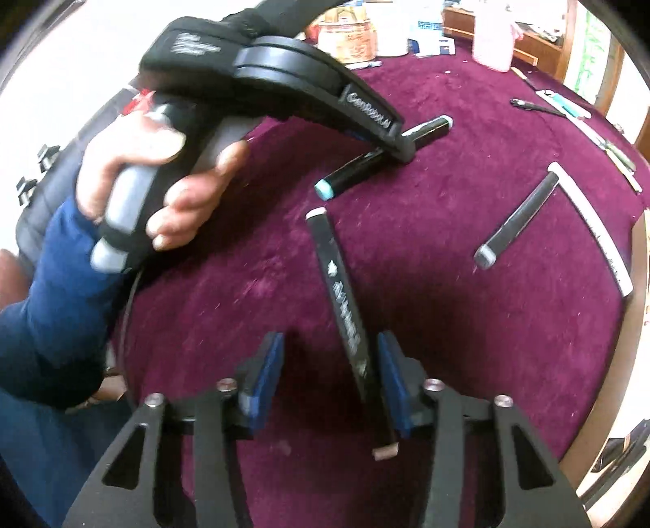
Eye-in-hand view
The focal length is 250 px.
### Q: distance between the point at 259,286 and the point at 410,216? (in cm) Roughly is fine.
11 centimetres

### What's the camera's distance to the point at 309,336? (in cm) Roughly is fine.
13 centimetres

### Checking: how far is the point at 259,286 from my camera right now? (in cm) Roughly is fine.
15 centimetres

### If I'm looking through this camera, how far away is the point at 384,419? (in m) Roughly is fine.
0.10 metres

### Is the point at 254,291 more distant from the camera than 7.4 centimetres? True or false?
True

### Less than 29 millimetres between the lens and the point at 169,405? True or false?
False

